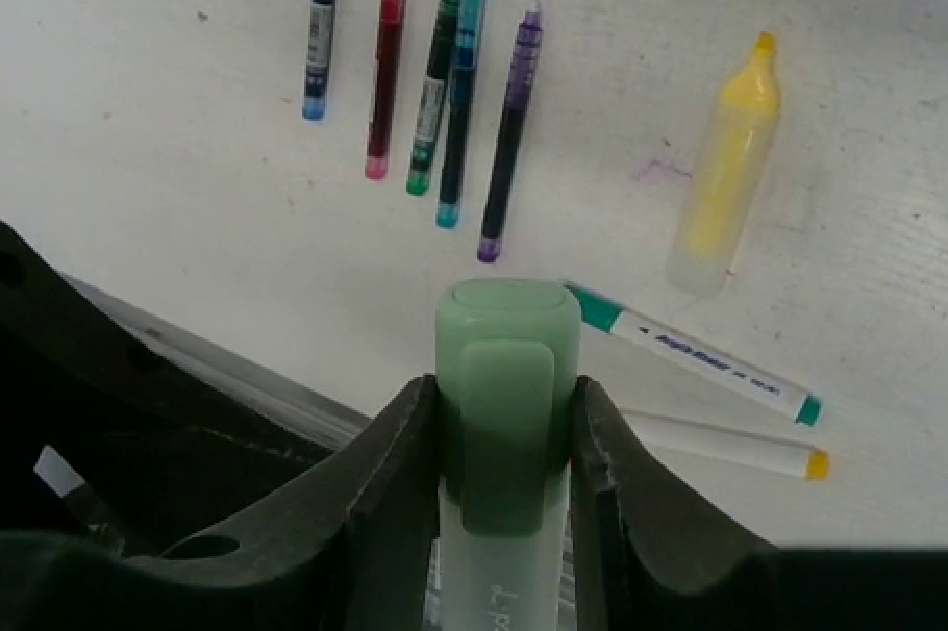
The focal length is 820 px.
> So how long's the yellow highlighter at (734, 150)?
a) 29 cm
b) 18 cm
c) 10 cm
c)
